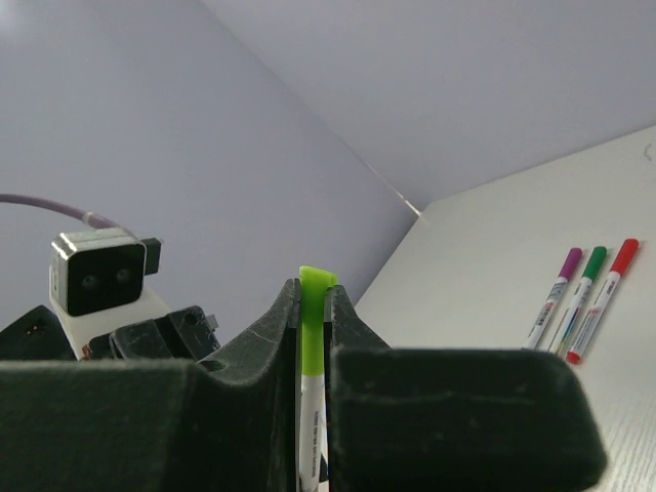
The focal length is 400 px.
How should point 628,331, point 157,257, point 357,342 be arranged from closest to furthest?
point 357,342, point 157,257, point 628,331

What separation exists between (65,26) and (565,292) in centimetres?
90.4

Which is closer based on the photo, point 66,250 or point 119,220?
point 66,250

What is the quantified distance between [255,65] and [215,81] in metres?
0.098

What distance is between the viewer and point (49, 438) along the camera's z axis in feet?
0.100

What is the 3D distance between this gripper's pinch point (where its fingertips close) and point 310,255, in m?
0.705

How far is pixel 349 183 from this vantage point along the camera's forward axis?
911mm

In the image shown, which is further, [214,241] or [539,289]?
[214,241]

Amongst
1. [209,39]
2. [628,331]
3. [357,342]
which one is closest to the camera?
[357,342]

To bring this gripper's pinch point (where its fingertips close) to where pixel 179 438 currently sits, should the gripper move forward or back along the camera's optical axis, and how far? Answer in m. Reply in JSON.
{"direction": "back", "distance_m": 0.110}

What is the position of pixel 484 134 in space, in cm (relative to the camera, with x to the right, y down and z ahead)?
(25.0, -18.2, 67.5)

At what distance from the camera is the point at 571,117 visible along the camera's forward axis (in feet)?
1.841

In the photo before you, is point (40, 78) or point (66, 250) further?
point (40, 78)

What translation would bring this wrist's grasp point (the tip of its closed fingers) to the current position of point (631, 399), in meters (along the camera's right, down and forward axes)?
(0.221, 0.098, 0.144)

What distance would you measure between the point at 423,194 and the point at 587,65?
0.437 meters

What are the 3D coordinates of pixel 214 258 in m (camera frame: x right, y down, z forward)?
(-0.233, 0.030, 0.775)

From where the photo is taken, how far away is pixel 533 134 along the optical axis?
0.618 metres

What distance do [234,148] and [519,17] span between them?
54.7 centimetres

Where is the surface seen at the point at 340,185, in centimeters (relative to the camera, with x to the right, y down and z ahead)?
(1.1, -13.0, 90.3)

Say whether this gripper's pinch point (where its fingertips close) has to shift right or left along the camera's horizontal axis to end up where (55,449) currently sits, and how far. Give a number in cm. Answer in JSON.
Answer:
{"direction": "left", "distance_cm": 1.8}

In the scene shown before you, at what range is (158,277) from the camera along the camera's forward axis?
731 mm

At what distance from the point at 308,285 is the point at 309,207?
2.390 ft

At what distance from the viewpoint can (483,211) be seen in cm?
69.2

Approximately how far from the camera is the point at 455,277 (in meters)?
0.606

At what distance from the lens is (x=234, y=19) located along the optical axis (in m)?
0.815

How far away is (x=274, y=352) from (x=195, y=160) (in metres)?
0.768

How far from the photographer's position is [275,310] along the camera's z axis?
114 millimetres
